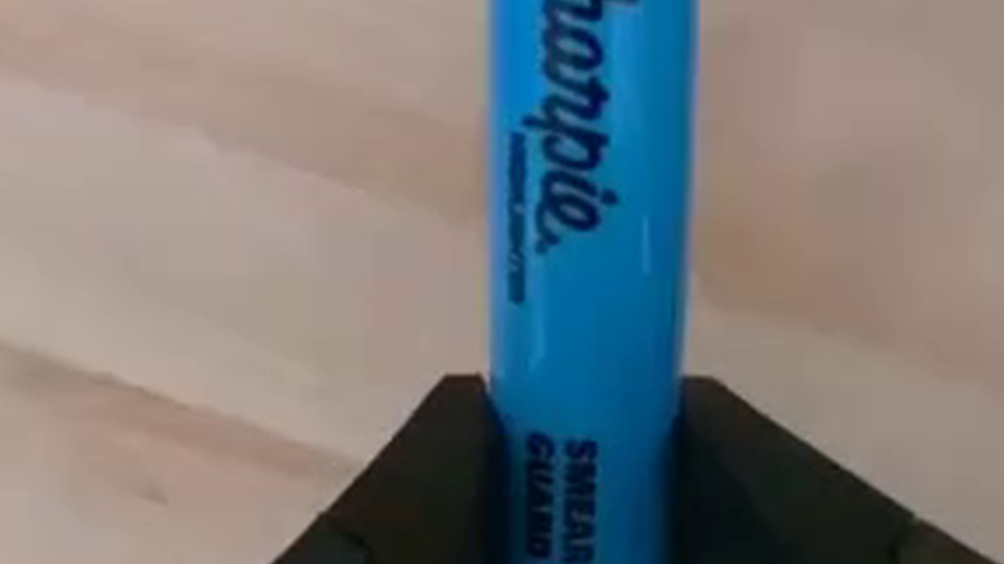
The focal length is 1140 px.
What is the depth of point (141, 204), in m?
0.204
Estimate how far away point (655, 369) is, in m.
0.095
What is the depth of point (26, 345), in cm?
20.9
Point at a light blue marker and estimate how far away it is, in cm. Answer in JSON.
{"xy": [582, 127], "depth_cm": 9.1}
